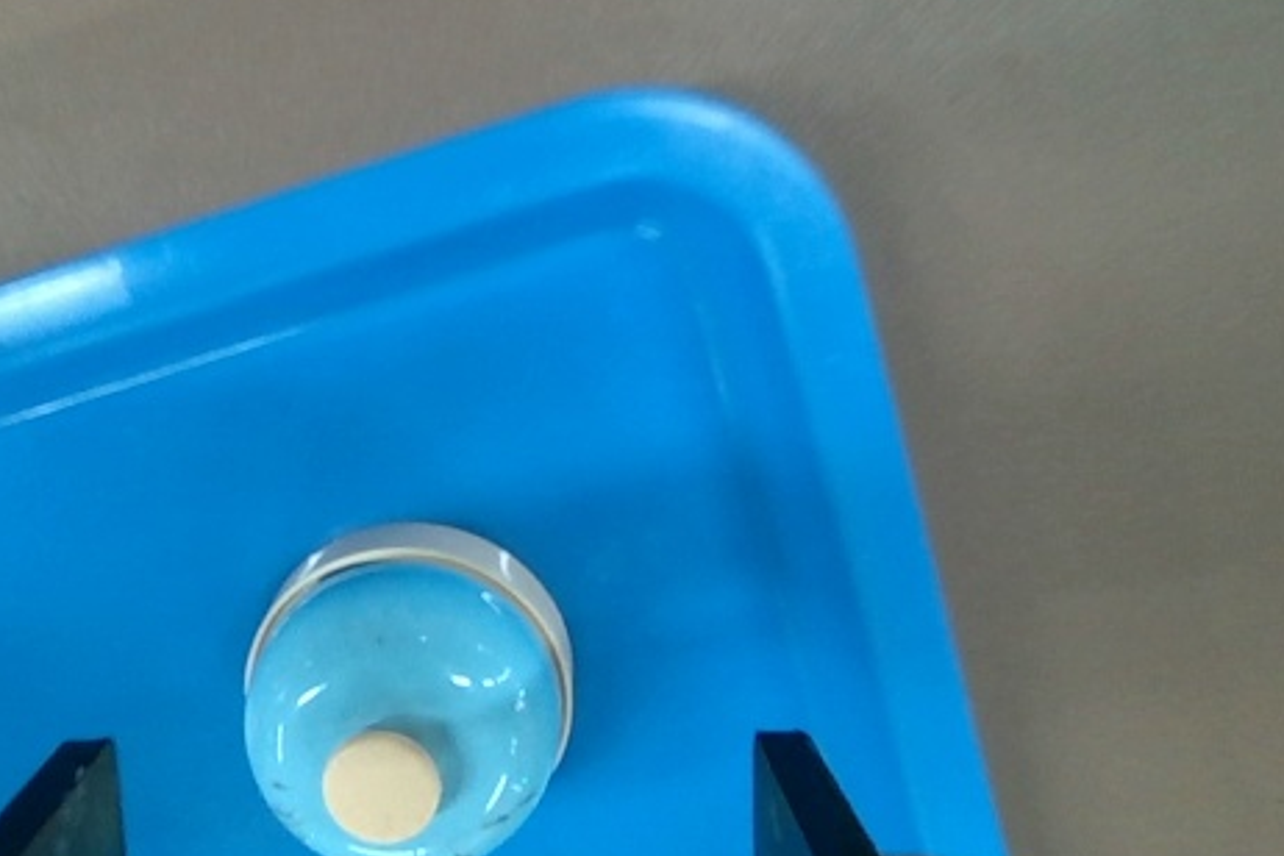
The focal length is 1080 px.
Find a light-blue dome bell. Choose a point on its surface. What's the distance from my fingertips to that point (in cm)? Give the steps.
Where the fingertips would meet: pixel (436, 754), depth ≈ 16.4 cm
Light-blue dome bell: pixel (409, 698), depth ≈ 18.4 cm
Forward = object depth − fingertip depth = 18.4 − 16.4 = 2.0 cm
Right of the fingertips ≈ -0.6 cm
Down from the fingertips ≈ -0.2 cm
Total distance = √(forward² + right² + down²) = √(2.0² + (-0.6)² + (-0.2)²) = 2.1 cm
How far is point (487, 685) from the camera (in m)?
0.188
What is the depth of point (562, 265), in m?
0.204
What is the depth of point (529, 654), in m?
0.195
